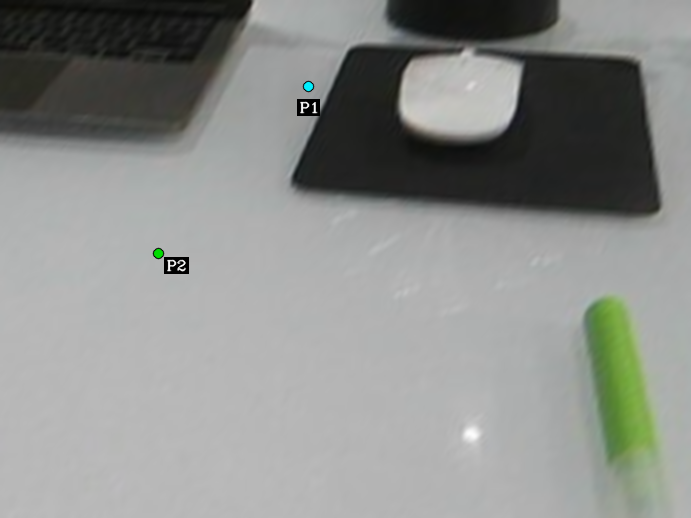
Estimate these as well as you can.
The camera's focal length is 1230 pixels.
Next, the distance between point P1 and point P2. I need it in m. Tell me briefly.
About 0.215m apart.
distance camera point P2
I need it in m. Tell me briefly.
It's roughly 0.520m from the lens.
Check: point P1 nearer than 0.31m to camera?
No
